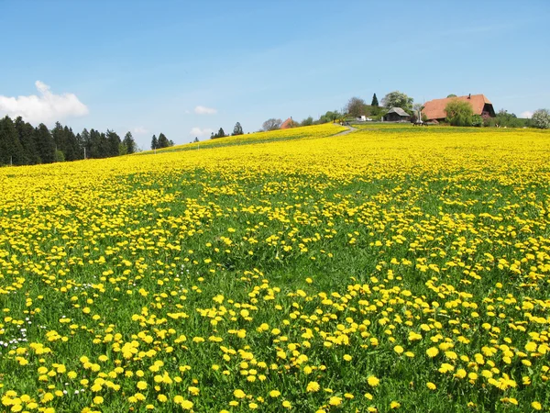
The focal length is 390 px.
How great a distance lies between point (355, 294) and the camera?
4.57 m

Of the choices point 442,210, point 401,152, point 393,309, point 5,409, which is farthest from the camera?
point 401,152

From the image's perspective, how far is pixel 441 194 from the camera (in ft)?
35.9

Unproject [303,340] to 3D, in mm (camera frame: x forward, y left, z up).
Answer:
(3764, -280, -1301)

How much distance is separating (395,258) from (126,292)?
12.8 feet

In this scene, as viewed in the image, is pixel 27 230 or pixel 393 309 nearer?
pixel 393 309

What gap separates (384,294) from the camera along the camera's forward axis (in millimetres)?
4621

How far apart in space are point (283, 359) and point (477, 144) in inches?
1202

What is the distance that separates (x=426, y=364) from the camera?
3562mm

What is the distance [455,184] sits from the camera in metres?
12.0

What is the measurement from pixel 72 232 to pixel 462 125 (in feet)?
233

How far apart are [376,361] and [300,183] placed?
9.42 m

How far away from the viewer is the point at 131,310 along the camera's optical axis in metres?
4.49

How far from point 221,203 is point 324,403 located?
7.23 meters

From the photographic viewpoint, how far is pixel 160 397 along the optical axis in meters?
2.91

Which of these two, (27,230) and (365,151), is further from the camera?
(365,151)

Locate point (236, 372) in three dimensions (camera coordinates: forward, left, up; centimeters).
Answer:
(340, 33, -145)

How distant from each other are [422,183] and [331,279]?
8.33 m

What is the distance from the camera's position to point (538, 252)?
226 inches

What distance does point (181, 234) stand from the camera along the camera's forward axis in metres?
7.10

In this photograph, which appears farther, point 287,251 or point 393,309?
point 287,251

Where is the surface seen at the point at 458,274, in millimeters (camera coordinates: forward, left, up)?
(5492, -2599, -966)

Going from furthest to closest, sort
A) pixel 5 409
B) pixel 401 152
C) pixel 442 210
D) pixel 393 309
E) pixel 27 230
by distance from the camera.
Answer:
pixel 401 152 → pixel 442 210 → pixel 27 230 → pixel 393 309 → pixel 5 409
